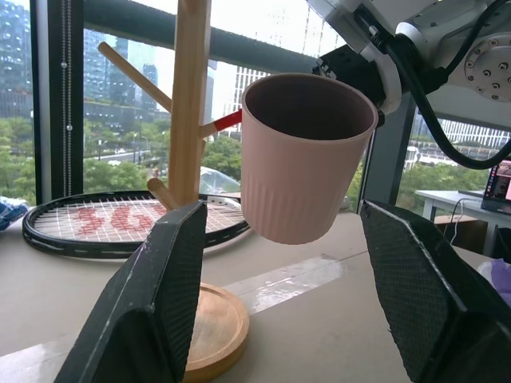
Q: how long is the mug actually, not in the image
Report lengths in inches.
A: approx. 4.3 inches
